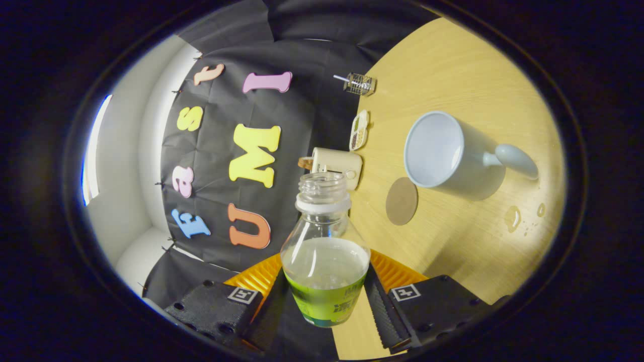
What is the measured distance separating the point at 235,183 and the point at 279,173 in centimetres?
27.4

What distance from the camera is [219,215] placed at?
2.773ft

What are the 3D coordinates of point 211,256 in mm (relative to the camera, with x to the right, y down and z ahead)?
(-925, 668, 918)

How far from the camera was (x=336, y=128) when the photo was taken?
0.767m

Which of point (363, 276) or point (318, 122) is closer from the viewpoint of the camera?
point (363, 276)

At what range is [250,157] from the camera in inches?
30.66

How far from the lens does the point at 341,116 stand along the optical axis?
2.472 feet

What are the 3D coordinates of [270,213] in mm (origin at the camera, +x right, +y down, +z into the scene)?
(-310, 186, 854)

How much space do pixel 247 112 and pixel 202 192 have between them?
0.629 meters

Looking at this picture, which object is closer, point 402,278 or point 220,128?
point 402,278

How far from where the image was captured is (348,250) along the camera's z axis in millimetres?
90

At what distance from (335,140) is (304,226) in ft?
2.445

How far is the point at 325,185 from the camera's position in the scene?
0.090 metres

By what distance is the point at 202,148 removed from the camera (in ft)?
2.454

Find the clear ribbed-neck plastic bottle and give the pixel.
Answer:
(324, 251)

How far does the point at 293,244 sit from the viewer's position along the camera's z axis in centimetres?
9.3

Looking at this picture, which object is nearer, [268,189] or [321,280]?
[321,280]

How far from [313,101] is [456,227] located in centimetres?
83.1
